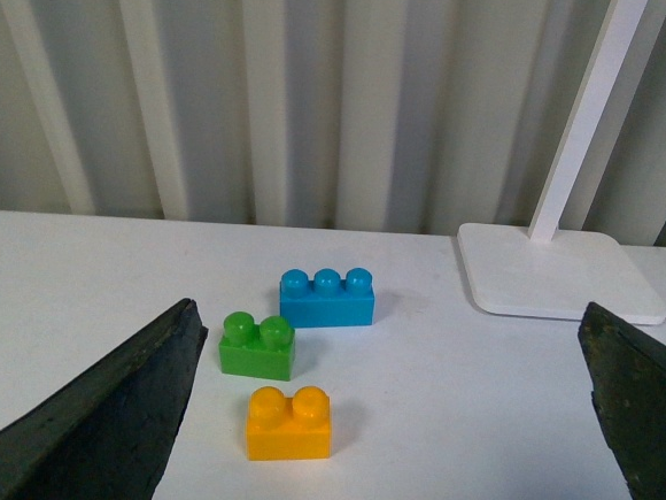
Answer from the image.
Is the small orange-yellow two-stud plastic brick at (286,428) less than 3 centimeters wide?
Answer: No.
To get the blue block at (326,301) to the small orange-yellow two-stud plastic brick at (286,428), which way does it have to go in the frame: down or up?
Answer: down
